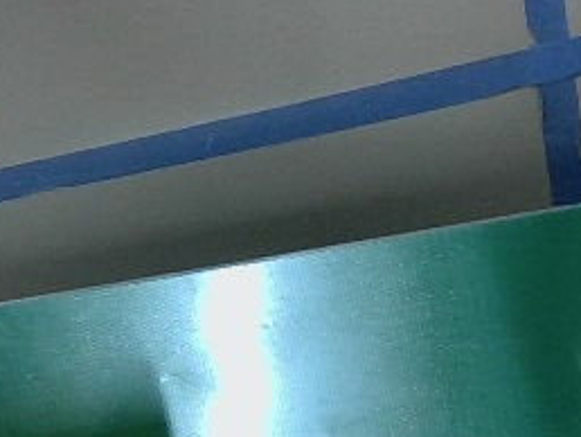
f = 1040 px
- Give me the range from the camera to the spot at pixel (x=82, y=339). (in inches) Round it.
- 9 inches
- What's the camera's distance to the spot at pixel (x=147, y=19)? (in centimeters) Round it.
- 31 centimeters
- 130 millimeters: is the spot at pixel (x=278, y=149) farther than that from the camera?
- yep
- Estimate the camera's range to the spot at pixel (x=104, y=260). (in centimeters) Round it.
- 31 centimeters
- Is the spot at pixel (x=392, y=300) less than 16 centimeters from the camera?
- nope
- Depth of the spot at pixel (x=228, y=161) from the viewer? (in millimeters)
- 299 millimeters
